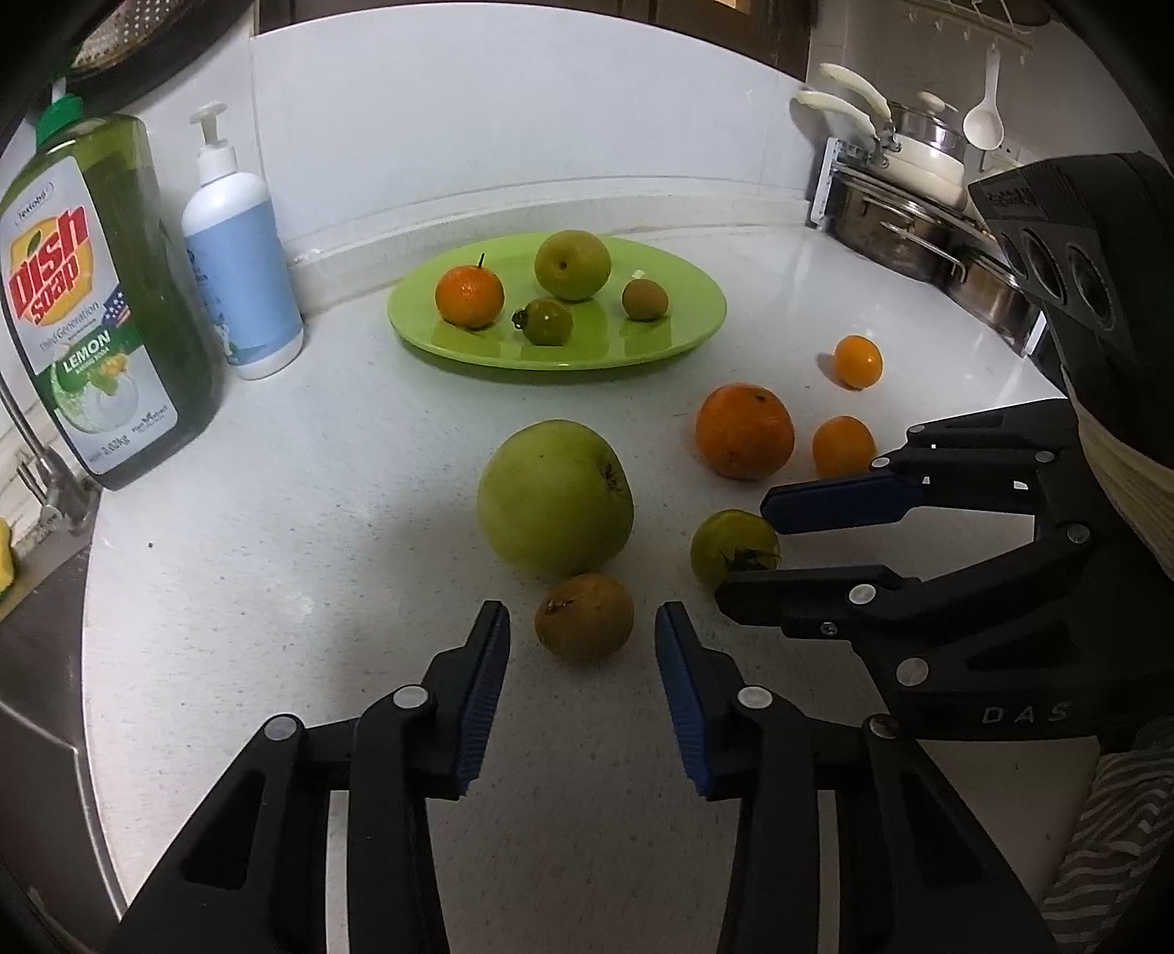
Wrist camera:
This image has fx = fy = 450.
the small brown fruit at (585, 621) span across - 0.025 m
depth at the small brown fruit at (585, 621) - 0.118 m
